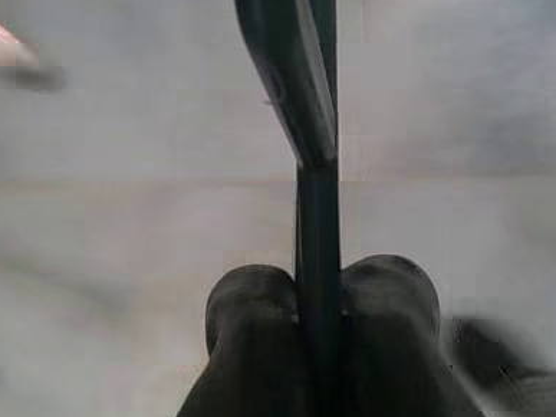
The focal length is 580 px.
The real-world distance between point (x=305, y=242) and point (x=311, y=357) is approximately 1.5 centimeters.
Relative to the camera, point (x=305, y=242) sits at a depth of 7.9 centimeters.
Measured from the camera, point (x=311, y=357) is 7.4 centimeters away.
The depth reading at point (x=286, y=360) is 7.0 centimeters.
